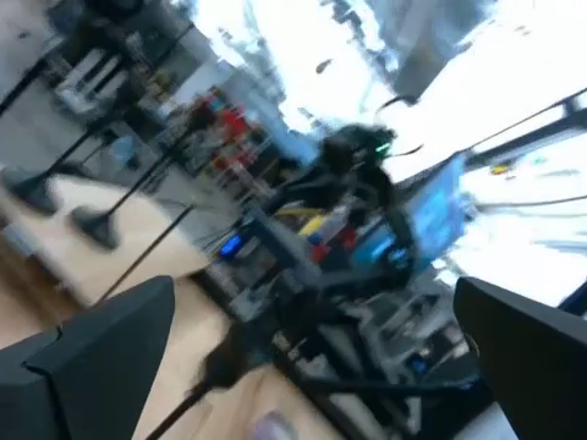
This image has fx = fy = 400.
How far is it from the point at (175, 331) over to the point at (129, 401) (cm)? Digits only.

44.1

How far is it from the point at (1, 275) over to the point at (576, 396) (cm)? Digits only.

43.0

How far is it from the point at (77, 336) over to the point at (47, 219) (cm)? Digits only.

39.7

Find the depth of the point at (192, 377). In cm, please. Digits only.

45.6

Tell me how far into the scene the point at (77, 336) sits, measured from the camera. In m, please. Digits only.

0.067

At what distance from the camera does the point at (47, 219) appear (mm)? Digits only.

399

